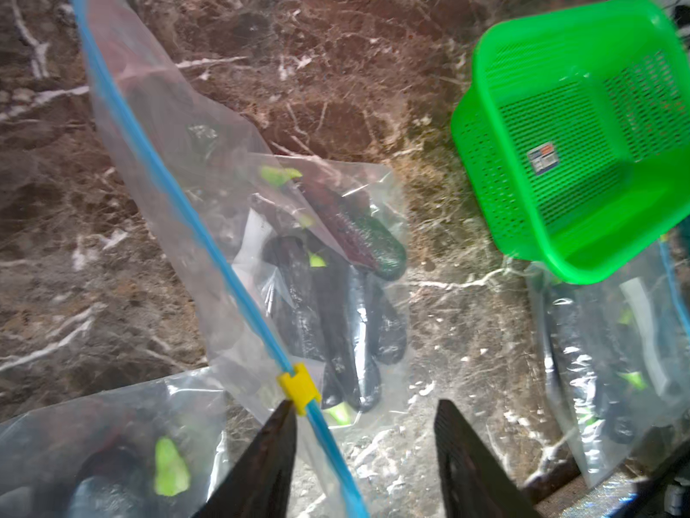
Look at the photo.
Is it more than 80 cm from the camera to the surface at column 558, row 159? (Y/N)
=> N
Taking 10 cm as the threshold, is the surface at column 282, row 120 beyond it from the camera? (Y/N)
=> Y
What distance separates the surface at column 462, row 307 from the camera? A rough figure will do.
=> Depth: 34 cm.
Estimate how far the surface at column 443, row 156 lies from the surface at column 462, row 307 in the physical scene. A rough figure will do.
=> That's roughly 18 cm.
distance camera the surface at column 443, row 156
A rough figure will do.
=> Maybe 36 cm.
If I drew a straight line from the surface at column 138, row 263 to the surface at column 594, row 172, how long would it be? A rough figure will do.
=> They're about 60 cm apart.
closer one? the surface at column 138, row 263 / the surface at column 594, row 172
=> It's the surface at column 138, row 263.
